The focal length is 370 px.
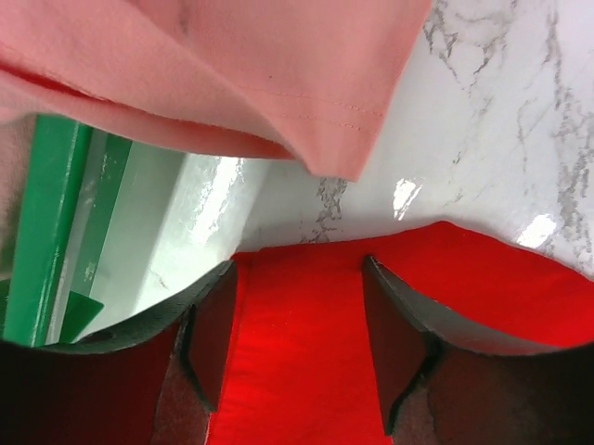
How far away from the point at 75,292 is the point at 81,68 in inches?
5.11

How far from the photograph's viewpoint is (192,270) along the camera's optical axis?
166 millimetres

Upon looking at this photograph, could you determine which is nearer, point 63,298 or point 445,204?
point 63,298

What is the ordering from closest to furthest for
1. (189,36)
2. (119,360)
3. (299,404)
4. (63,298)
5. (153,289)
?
(119,360) → (189,36) → (63,298) → (153,289) → (299,404)

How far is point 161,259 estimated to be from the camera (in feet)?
0.541

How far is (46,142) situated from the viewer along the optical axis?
0.258ft

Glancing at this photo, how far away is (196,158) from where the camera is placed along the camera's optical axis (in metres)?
0.144

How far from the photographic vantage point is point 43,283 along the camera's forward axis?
0.310 feet

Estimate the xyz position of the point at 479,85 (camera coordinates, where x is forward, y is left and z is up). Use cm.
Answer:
(12.7, -6.3, 4.9)

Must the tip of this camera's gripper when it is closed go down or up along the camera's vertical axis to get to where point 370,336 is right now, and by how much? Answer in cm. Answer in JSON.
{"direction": "down", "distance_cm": 2.3}

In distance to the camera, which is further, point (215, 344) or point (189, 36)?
point (215, 344)

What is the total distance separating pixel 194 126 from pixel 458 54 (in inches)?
3.76

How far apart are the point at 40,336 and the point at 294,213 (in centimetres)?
9.5

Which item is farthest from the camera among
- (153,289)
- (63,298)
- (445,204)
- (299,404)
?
(299,404)

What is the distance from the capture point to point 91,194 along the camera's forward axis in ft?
0.306

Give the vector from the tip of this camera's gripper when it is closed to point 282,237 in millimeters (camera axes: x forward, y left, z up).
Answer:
(7, 7, 13)

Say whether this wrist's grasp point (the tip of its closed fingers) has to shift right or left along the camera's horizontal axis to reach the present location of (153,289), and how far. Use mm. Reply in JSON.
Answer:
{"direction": "left", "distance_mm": 69}

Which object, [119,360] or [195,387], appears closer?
[119,360]

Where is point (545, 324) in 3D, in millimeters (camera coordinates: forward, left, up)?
(163, -110, -46)

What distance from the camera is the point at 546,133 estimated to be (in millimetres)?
132

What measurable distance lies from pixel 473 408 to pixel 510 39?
0.119 metres

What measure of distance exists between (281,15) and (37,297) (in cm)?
10.0

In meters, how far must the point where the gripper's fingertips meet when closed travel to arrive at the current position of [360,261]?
0.028

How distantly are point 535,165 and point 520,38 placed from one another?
0.046 m

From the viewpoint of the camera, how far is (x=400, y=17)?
11.5cm

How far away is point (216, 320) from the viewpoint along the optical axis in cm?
11.3

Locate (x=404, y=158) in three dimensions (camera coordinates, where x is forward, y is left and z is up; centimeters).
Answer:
(13.9, -3.9, 2.5)
